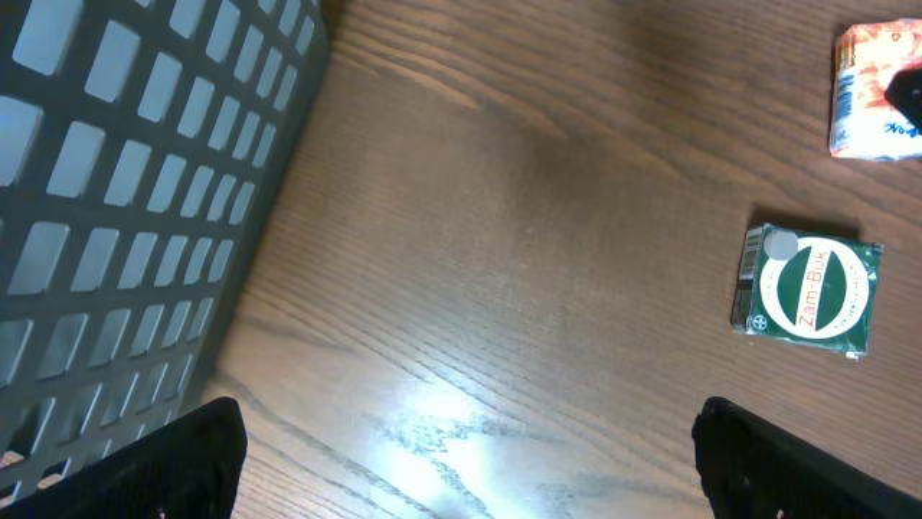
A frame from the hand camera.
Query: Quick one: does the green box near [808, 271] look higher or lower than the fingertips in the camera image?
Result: In the camera image, the green box near [808, 271] appears higher than the fingertips.
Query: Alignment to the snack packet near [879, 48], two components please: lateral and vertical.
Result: In the plane at right angles to the fingers, the tool must move to align with the snack packet near [879, 48] by 22.8 centimeters to the right and 6.5 centimeters up.
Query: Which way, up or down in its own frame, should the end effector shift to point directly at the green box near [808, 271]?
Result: In the end effector's frame, the vertical direction toward the green box near [808, 271] is down.
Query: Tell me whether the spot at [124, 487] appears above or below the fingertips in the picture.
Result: In the picture, the spot at [124, 487] is below the fingertips.
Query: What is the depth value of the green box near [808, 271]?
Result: In this image, the depth of the green box is roughly 25.7 centimeters.
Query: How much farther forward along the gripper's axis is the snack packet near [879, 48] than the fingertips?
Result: Along the tool axis, the snack packet near [879, 48] sits beyond the tool tip by 21.0 centimeters.
